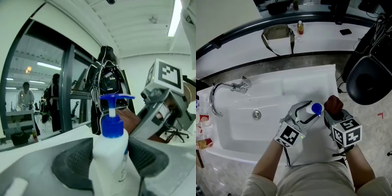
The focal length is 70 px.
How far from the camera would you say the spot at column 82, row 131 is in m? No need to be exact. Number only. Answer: 0.3
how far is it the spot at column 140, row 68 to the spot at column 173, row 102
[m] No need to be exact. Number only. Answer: 2.7
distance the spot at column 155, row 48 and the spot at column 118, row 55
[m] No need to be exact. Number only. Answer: 1.4
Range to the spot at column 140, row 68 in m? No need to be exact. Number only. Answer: 2.1
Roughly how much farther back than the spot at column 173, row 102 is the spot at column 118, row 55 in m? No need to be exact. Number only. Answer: 2.3
